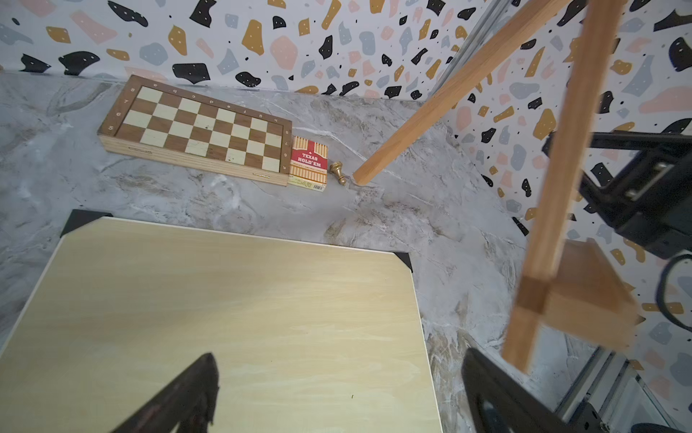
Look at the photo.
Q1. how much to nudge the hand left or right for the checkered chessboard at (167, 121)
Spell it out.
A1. Left twenty-five centimetres

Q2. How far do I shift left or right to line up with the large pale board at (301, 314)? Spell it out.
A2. Left five centimetres

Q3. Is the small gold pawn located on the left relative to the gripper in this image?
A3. Yes

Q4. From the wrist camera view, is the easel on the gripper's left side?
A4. No

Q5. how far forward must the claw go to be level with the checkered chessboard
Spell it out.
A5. Thirty centimetres

